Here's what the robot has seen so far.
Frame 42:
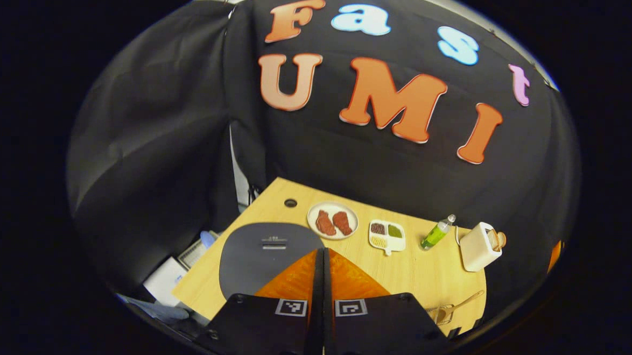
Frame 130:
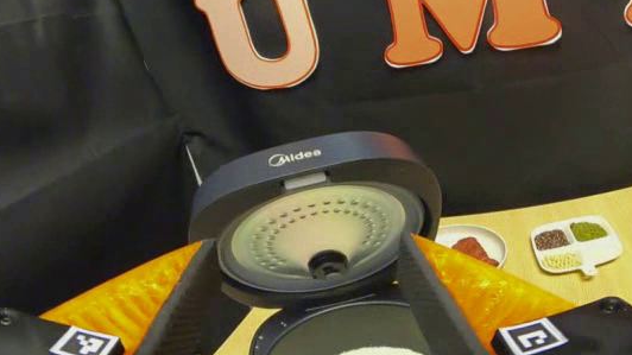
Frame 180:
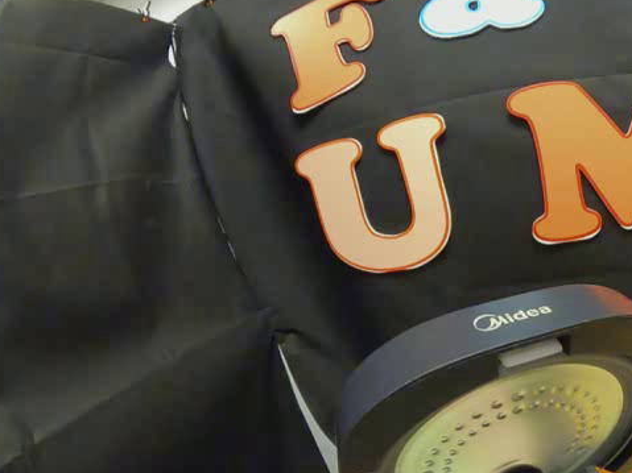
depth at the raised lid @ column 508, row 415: 201 mm.
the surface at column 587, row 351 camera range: 157 mm.
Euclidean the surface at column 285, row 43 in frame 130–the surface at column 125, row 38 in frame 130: 508 mm.
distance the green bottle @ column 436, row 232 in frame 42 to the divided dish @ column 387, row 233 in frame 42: 208 mm.
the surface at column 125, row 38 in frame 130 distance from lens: 935 mm.
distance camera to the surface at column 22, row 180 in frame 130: 620 mm.
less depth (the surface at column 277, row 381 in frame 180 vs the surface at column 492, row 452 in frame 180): The surface at column 492, row 452 in frame 180.
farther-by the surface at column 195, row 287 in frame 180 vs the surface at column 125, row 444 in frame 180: 313 mm.
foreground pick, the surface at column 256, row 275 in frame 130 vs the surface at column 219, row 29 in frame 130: The surface at column 256, row 275 in frame 130.
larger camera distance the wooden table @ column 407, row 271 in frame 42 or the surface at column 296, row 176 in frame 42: The surface at column 296, row 176 in frame 42.
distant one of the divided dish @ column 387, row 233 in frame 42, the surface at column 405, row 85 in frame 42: The divided dish @ column 387, row 233 in frame 42.
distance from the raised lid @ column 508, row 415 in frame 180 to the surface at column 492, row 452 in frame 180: 39 mm.
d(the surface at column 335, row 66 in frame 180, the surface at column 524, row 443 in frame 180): 890 mm.
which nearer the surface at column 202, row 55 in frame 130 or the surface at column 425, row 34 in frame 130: The surface at column 425, row 34 in frame 130.
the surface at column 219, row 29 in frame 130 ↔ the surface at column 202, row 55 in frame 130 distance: 121 mm.
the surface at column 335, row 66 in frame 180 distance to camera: 879 mm.
